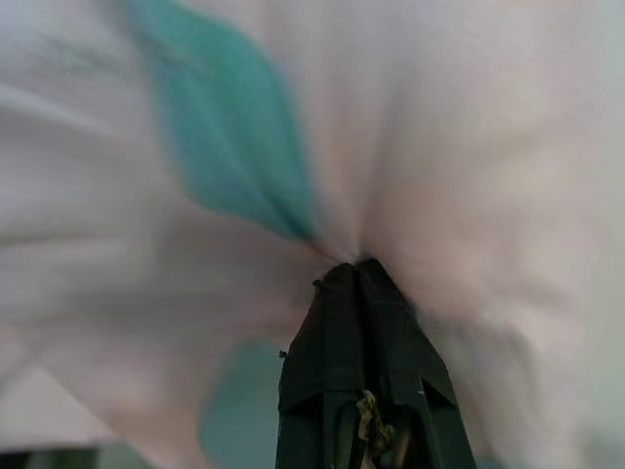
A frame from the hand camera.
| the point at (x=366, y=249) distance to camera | 0.087 metres |
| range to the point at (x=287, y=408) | 0.063 metres |
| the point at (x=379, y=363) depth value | 0.068 metres |
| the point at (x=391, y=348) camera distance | 0.068 metres |
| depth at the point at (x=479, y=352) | 0.084 metres |
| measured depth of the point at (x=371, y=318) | 0.075 metres |
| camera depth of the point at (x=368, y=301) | 0.079 metres |
